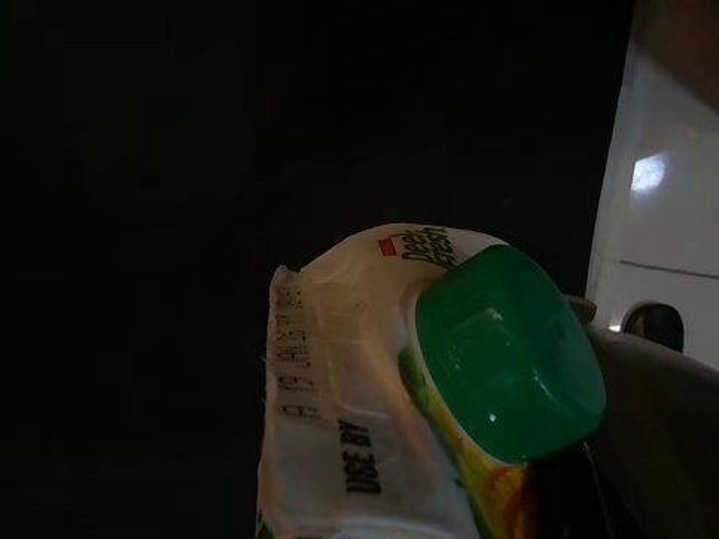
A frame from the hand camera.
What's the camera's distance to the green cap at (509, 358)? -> 2.6 inches
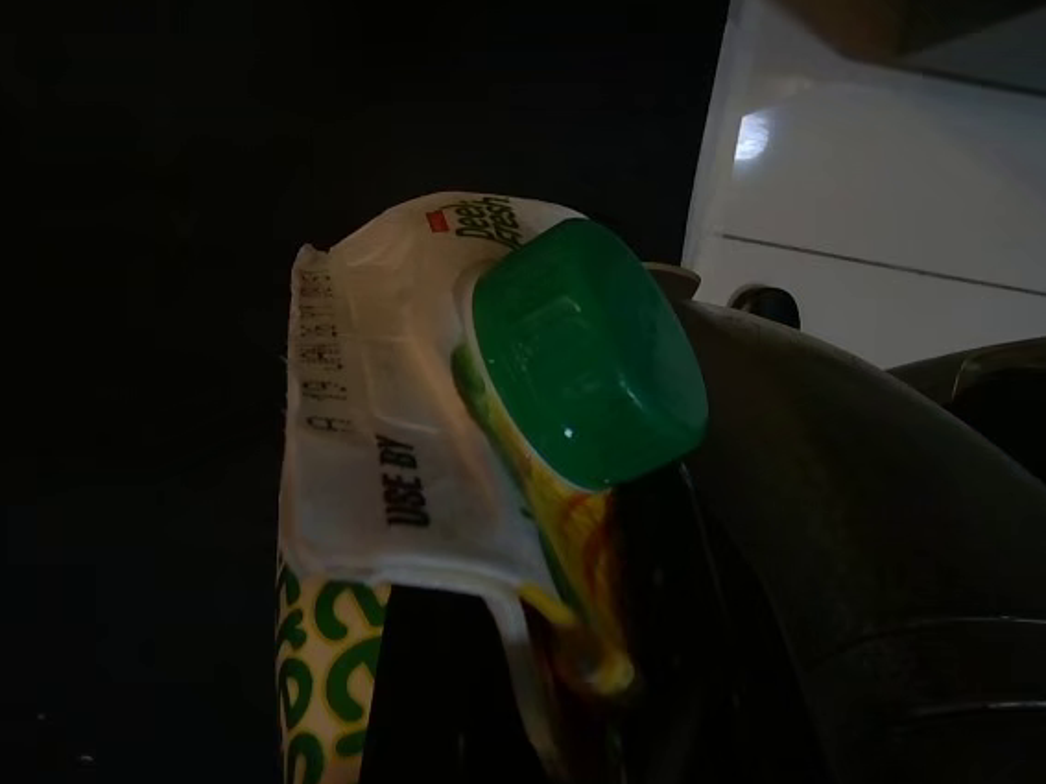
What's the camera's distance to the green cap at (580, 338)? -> 2.7 inches
